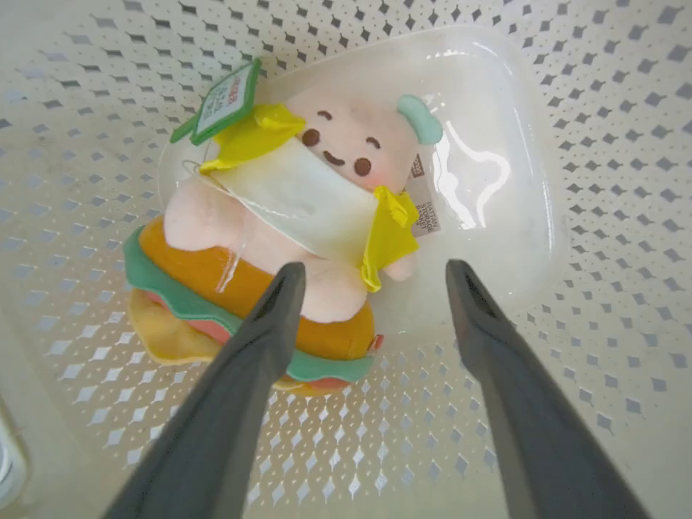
Input: I want to know how far the plush laundry @ 303,195 is from the camera. Use a full sentence.
Output: The image puts the plush laundry @ 303,195 at a depth of 16 cm.
Input: Can you estimate how far the cream basket @ 648,179 is from the surface at 117,390? Use a full sentence.
Output: The segment joining the surface at 117,390 and the cream basket @ 648,179 has a length of 27 cm.
Input: Which has the larger distance to the camera, the surface at 101,162 or the surface at 324,297? Use a full sentence.
Output: Ranking the surface at 101,162 and the surface at 324,297 by depth, the farther comes out as the surface at 101,162.
Input: Give me the depth of the surface at 411,323. Use a full sentence.
Output: The camera sees the surface at 411,323 at a depth of 25 cm.
Input: Report the depth difference of the surface at 117,390 with respect to the cream basket @ 648,179. Use a full sentence.
Output: From the viewpoint, the surface at 117,390 is farther than the cream basket @ 648,179 by approximately 6 cm.
